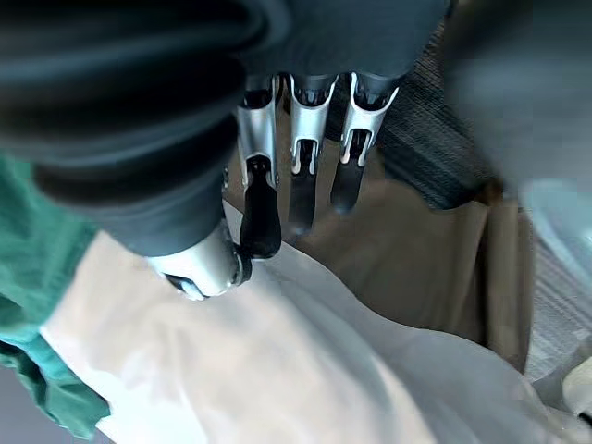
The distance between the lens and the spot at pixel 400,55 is 7.4 centimeters.
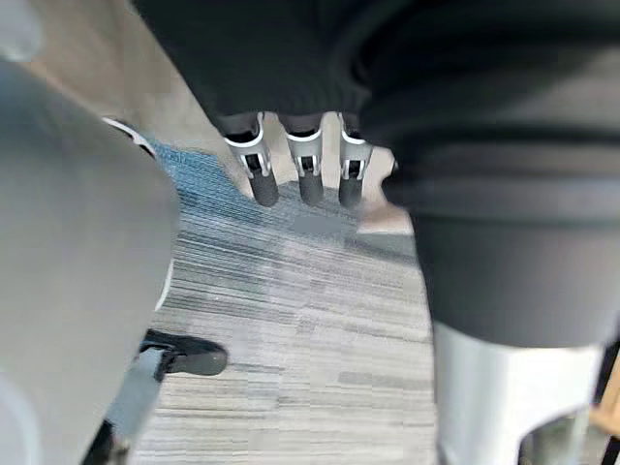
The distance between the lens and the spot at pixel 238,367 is 65.2 centimeters.
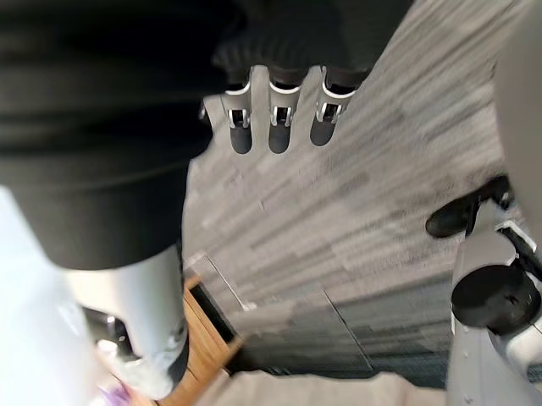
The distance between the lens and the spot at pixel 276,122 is 17.4 centimeters.
